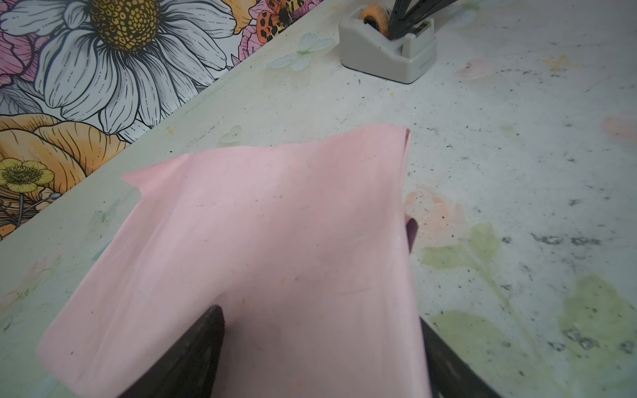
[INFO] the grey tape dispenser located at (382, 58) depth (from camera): 0.26 m.
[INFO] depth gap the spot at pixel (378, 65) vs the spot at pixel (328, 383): 0.20 m.
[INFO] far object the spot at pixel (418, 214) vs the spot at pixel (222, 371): The spot at pixel (418, 214).
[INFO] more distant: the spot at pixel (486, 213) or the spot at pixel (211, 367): The spot at pixel (486, 213).
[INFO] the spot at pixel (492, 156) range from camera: 0.18 m.
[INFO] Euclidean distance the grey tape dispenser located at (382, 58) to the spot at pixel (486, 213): 0.19 m.
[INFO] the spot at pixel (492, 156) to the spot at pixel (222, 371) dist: 0.23 m.
